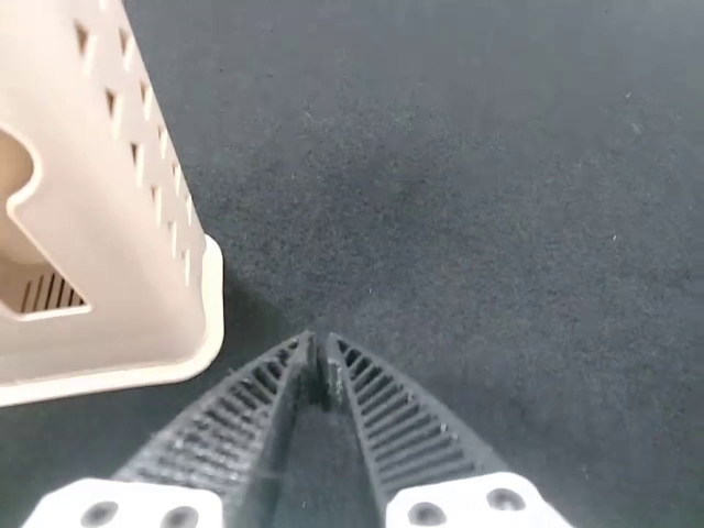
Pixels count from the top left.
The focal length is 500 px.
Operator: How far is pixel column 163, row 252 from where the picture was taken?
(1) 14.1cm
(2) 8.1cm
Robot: (1)
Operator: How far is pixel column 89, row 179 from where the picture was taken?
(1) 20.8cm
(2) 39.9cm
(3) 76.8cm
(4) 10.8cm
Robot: (4)
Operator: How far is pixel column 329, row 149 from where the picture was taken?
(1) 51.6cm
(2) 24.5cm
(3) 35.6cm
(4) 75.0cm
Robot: (2)
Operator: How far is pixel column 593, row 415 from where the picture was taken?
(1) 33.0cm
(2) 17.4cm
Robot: (2)
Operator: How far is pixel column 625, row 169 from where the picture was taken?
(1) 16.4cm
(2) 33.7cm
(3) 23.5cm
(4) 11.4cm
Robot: (3)
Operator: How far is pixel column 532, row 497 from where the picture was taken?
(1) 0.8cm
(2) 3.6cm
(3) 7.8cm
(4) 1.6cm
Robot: (3)
